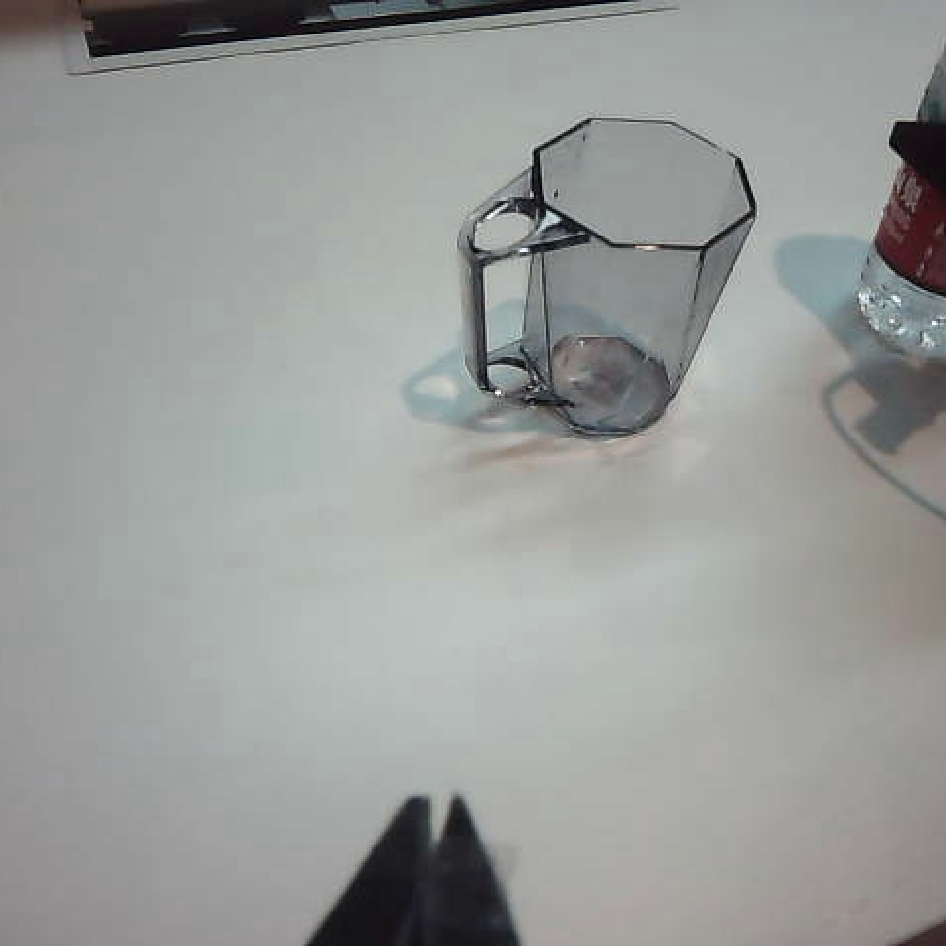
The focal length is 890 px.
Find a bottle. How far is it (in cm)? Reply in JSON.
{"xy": [931, 237], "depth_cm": 37.3}
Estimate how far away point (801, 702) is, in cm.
31.1
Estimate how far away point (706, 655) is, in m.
0.319
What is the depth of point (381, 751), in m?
0.289
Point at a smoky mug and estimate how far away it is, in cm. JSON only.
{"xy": [635, 276], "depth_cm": 30.8}
